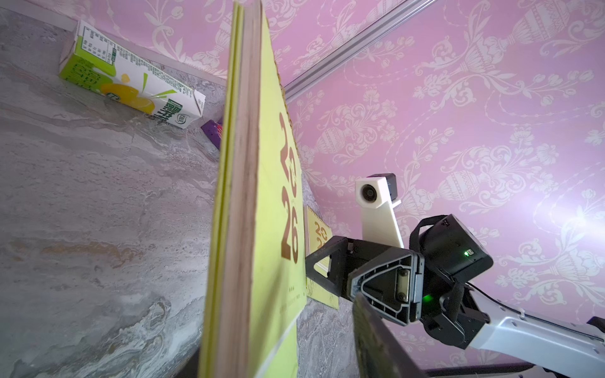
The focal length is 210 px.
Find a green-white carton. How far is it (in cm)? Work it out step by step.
Position in the image: (130, 81)
Endpoints: (121, 102), (145, 60)
Apparent size = sqrt((145 - 121)^2 + (102 - 60)^2) = 48 px
Real size ≈ 5.5 cm
Distance from the camera = focal length * real size / apparent size = 210 * 5.5 / 48 = 24.1 cm
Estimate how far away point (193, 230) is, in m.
0.28
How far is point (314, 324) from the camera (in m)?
0.43
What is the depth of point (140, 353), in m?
0.19
